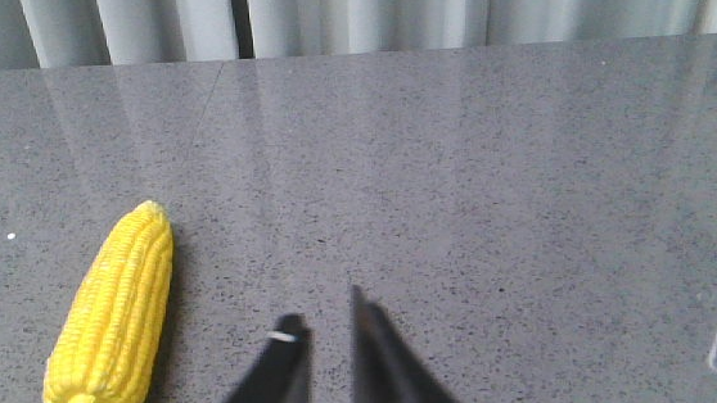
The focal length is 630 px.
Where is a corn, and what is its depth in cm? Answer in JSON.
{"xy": [99, 363], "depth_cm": 30.4}
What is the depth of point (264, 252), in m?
0.44
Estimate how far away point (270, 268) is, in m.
0.42
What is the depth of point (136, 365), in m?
0.32
